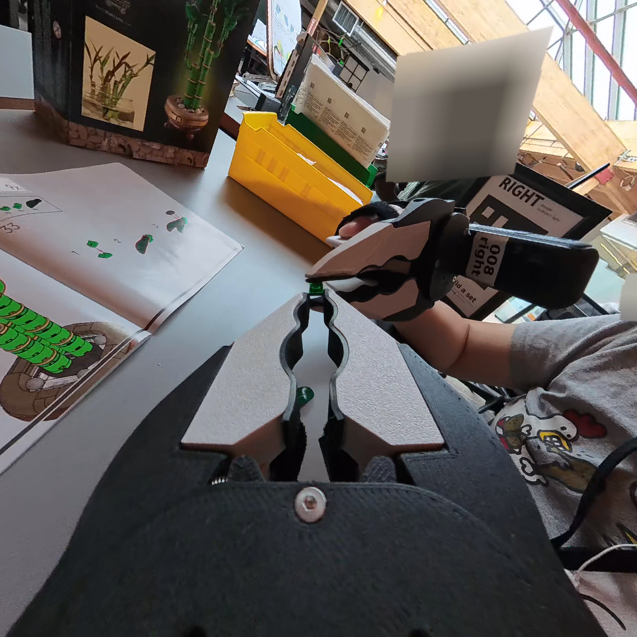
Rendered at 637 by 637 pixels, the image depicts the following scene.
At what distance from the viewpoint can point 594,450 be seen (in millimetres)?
261

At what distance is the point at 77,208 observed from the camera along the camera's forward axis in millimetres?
245

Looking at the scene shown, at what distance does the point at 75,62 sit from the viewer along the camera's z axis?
0.256m

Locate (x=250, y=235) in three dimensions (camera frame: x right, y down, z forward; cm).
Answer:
(-10.2, -12.4, 39.9)

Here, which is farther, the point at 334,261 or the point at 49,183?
the point at 49,183

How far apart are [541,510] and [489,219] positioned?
1.790 ft

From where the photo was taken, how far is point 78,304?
189mm

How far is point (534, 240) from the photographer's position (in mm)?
183

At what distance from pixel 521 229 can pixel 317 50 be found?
3.151 ft

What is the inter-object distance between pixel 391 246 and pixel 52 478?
0.222m

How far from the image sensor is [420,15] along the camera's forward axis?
4802mm

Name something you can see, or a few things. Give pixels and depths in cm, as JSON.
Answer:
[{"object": "grey table", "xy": [241, 310], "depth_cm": 28.6}, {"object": "yellow bin", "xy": [293, 186], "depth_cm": 47.7}, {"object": "open instruction booklet", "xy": [103, 241], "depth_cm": 23.8}, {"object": "set box", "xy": [138, 69], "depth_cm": 29.1}]

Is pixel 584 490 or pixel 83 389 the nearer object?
pixel 83 389

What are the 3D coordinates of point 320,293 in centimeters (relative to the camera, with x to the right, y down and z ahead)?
(0.1, -1.4, 14.6)

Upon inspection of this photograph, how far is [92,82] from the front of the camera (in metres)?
0.273

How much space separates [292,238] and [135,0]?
300 millimetres

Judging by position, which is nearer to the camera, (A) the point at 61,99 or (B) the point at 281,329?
(B) the point at 281,329

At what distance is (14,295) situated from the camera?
0.168 meters
